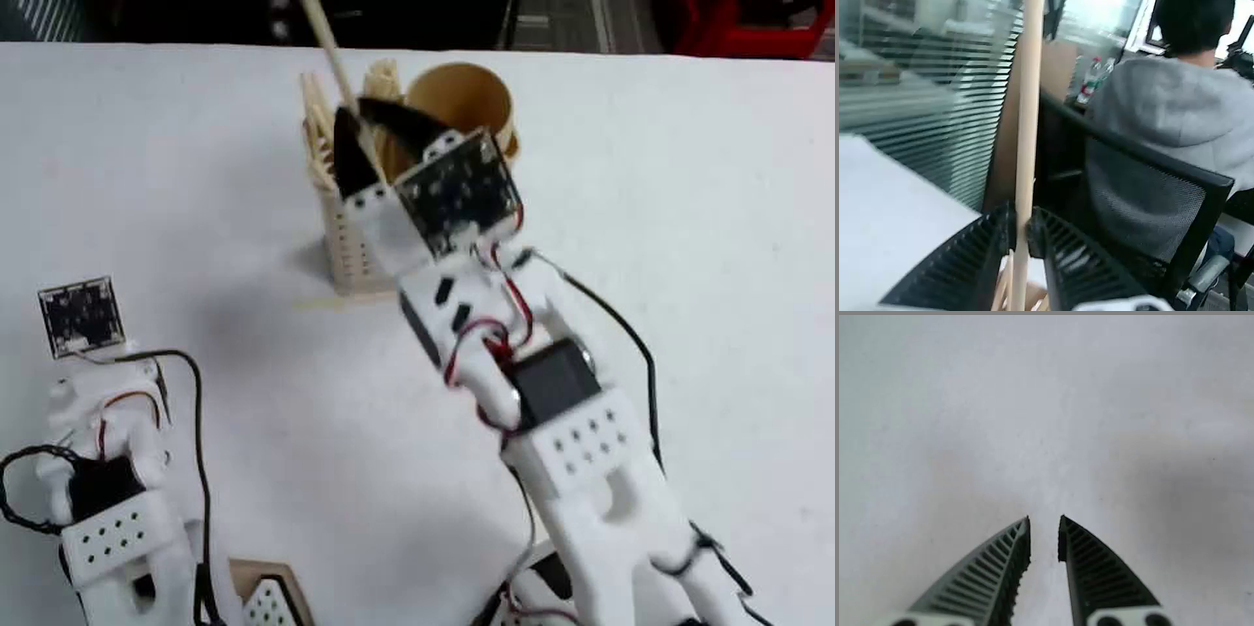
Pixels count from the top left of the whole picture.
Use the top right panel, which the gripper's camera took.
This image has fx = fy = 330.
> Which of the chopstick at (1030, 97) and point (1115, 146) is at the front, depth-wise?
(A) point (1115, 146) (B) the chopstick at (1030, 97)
B
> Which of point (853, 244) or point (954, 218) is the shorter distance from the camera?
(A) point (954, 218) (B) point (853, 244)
B
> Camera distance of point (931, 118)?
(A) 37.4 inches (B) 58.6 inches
A
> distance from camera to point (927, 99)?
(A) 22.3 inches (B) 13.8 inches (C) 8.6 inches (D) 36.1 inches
D
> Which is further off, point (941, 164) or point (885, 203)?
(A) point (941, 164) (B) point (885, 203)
A
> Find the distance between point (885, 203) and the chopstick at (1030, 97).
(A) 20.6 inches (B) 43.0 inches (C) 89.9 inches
A
